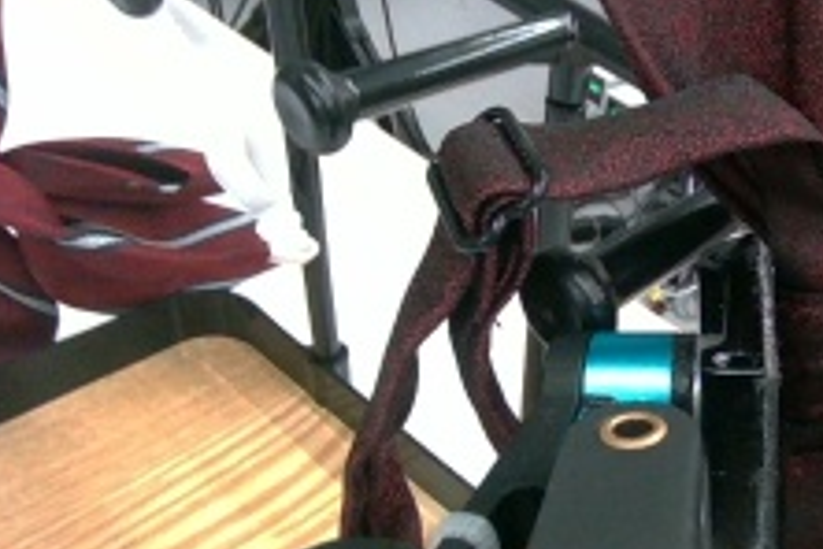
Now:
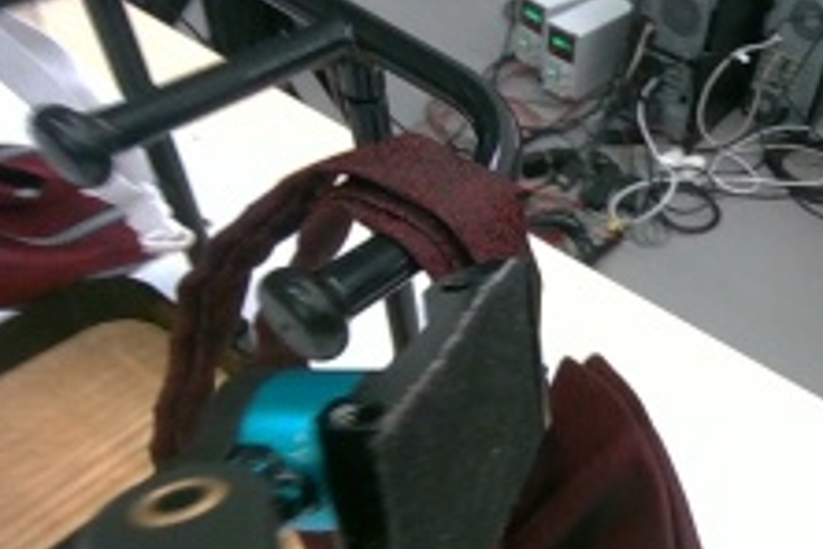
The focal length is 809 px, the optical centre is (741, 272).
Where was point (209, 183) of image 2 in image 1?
hidden
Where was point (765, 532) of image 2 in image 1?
out of view
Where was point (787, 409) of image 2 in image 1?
out of view
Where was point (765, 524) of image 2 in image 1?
out of view
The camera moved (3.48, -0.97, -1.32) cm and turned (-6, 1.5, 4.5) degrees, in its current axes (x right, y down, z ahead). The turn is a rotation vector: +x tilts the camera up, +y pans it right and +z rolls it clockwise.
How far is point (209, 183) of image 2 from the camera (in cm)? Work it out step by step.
In image 1: hidden, so can't triangulate
Estimated depth ≈ 37.2 cm
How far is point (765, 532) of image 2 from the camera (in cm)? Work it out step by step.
In image 1: out of view, so can't triangulate
Estimated depth ≈ 30.4 cm
